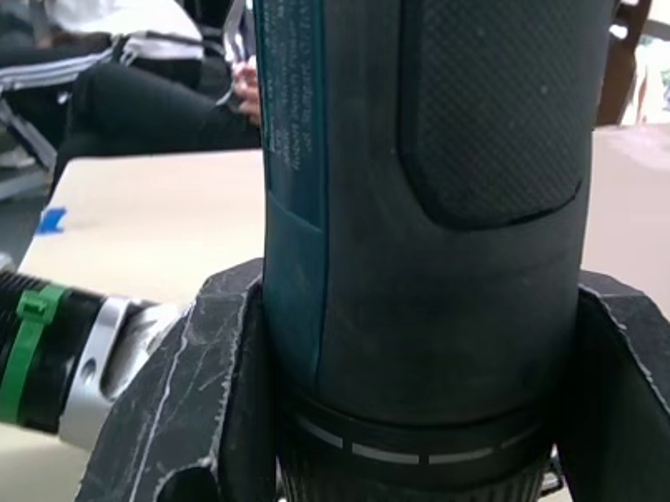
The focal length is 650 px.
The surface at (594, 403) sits 7.3 cm from the camera.
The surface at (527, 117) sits 5.9 cm from the camera.
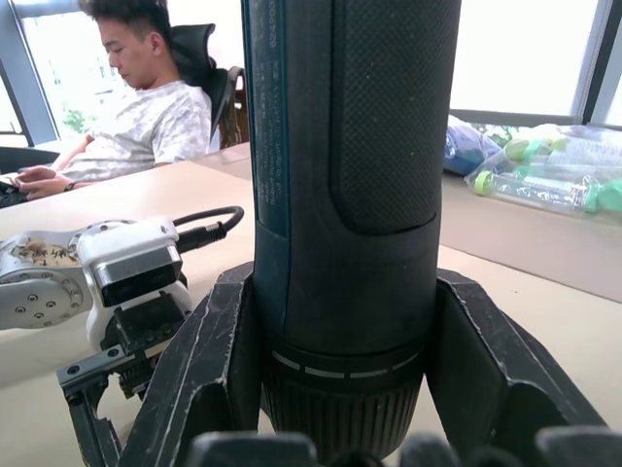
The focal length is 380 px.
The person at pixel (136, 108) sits 122.2 cm from the camera.
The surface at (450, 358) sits 7.2 cm from the camera.
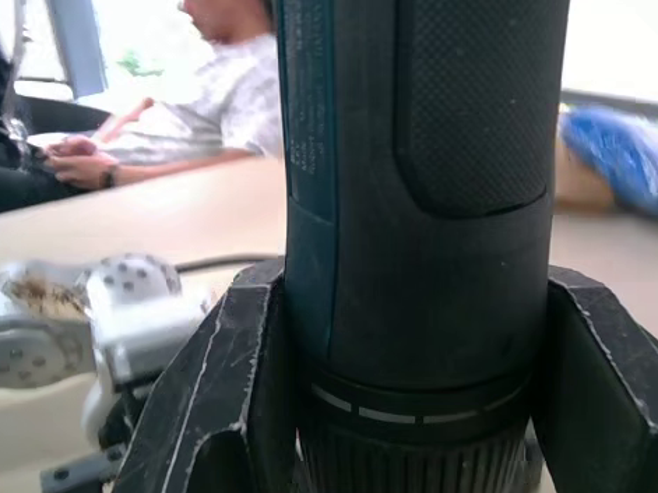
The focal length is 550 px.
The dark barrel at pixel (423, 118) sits 5.7 cm from the camera.
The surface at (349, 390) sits 7.2 cm from the camera.
